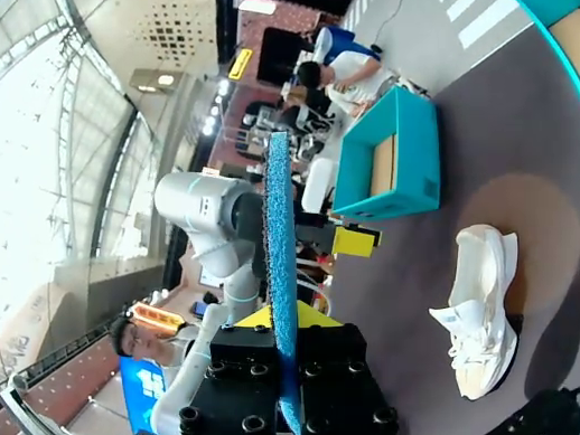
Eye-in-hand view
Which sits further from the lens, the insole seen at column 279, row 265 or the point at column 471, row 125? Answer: the point at column 471, row 125
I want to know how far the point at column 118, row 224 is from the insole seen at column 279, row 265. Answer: roughly 6.77 meters
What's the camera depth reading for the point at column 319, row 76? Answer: roughly 1.42 meters
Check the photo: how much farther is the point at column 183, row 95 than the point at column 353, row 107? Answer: roughly 3.95 meters
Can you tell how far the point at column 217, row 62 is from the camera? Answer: roughly 5.43 meters
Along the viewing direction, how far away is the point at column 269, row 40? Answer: roughly 5.27 meters
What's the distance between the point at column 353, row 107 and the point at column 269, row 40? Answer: roughly 5.59 meters
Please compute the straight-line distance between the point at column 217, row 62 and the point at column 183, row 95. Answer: roughly 1.39 meters
